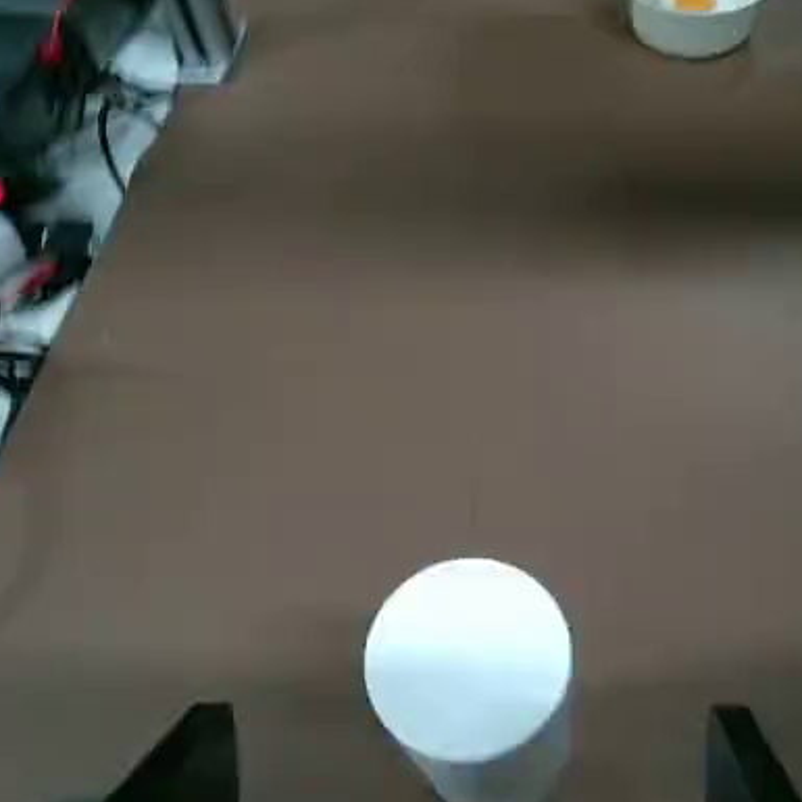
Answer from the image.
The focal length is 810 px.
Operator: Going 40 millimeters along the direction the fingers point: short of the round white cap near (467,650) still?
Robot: Yes.
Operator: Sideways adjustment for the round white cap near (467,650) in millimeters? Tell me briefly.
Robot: I'd say 8 millimeters to the left.
